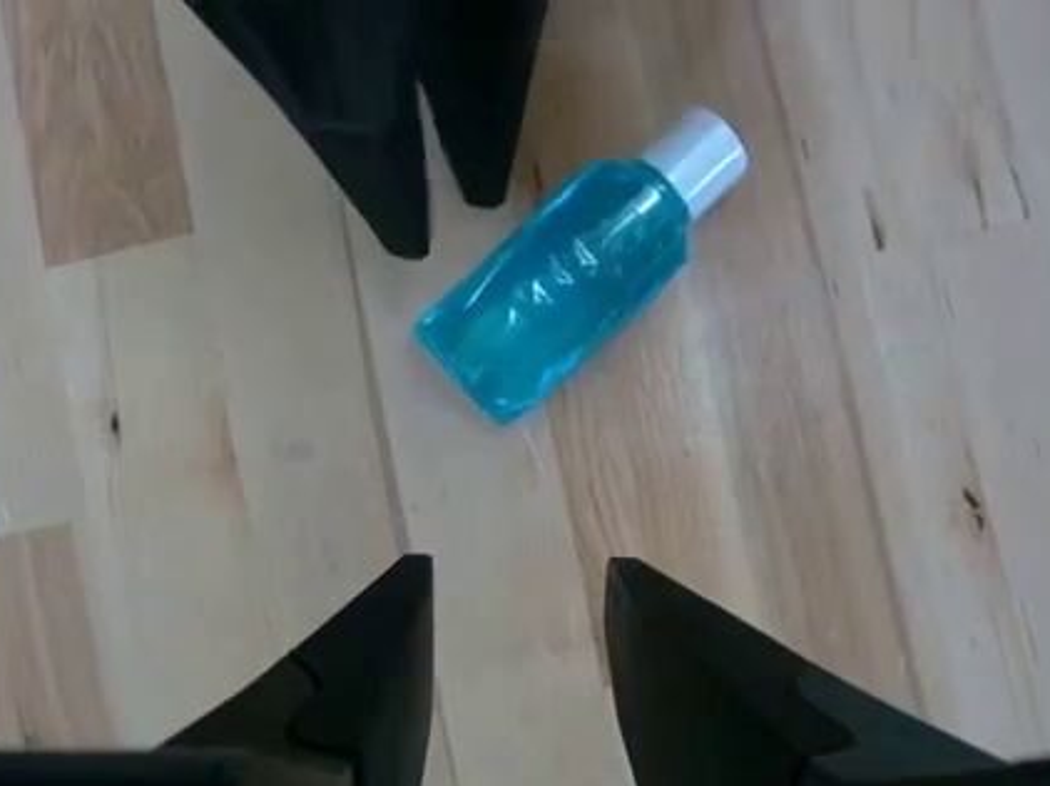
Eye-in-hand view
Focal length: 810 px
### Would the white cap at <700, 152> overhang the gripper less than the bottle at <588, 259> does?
yes

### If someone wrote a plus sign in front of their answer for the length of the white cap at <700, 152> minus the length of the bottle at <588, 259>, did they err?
yes

